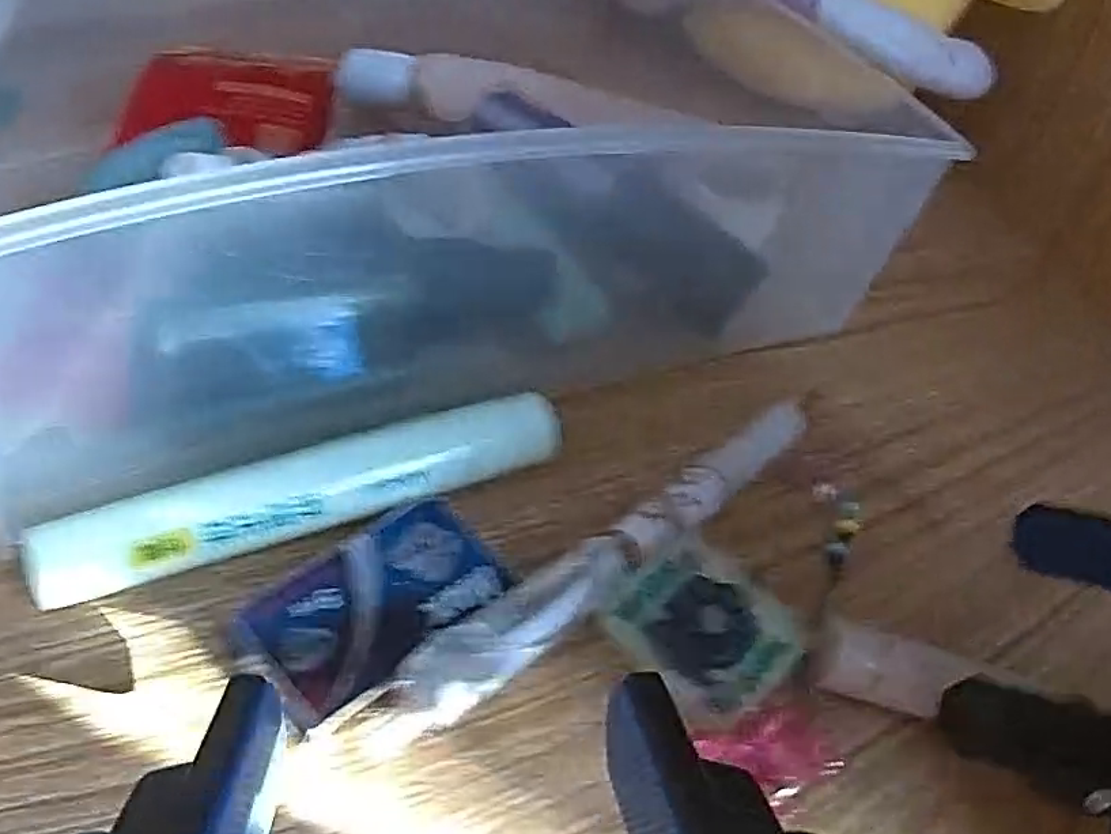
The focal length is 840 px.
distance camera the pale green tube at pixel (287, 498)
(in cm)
14.9
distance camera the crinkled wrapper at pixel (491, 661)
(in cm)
14.1
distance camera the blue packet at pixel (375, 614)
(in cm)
14.6
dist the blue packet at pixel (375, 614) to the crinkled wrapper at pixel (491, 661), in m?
0.022
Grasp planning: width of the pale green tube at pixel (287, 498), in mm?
15
